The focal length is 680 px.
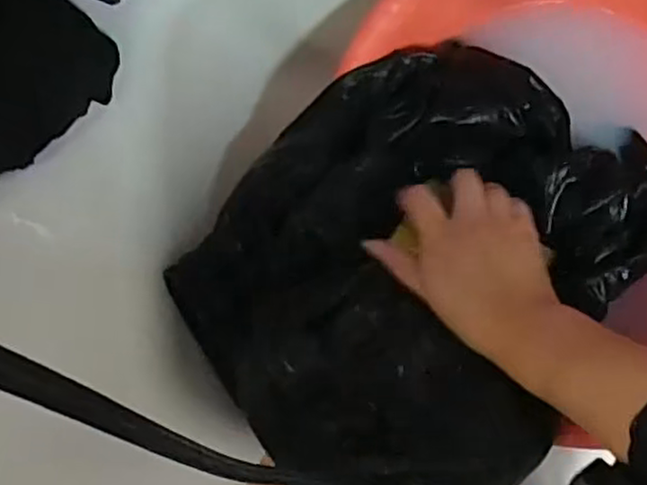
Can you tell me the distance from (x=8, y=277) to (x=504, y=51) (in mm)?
373

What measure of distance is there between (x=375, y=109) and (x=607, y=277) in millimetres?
204

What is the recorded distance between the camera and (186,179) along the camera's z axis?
1.667 ft

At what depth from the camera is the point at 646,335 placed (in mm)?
494

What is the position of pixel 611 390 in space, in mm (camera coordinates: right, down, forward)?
(155, 80, 350)

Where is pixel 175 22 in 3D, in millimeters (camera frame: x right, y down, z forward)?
(-98, -149, 481)

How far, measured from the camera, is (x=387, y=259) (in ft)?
1.489

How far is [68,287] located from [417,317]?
22.5 centimetres

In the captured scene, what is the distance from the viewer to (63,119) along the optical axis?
1.528 ft

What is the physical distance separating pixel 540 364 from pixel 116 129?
1.022 ft

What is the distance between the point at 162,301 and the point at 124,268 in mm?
34

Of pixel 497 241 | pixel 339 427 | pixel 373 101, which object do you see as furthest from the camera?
pixel 373 101

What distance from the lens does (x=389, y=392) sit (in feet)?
1.343

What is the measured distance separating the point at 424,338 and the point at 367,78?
189mm

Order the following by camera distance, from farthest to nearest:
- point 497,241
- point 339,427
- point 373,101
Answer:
point 373,101 > point 497,241 > point 339,427

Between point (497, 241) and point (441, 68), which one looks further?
point (441, 68)

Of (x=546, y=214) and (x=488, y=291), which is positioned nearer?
(x=488, y=291)

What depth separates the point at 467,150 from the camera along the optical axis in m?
0.474

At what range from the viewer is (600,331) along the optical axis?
0.370 m

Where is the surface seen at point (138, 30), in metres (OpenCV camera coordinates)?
(-0.119, -0.139, 0.469)

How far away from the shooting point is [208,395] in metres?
0.474

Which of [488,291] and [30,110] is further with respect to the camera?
[30,110]

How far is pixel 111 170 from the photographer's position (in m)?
0.472
